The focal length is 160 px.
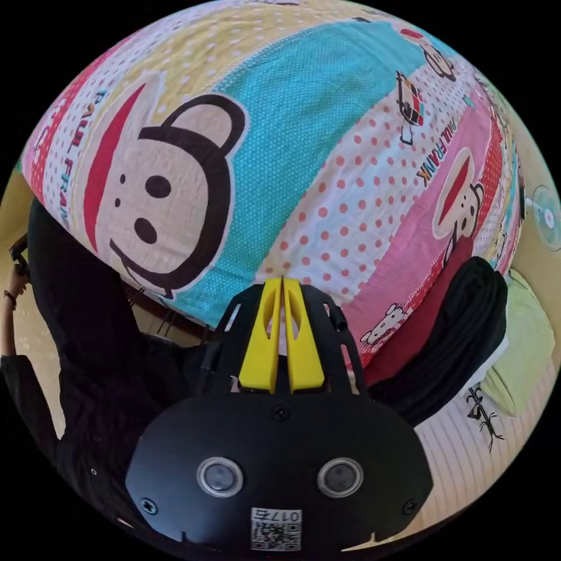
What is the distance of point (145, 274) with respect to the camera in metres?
0.141

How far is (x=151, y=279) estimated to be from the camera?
0.145 meters

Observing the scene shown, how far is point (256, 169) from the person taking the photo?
11.1cm

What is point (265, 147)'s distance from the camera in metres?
0.102

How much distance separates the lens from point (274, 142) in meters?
0.100

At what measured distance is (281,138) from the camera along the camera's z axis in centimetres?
9.8

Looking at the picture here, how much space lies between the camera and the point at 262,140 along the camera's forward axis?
0.097 meters

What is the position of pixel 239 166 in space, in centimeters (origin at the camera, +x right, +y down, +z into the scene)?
(-3.3, -9.6, 10.8)

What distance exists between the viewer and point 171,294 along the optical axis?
0.517 feet

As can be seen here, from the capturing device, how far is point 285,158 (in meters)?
0.110
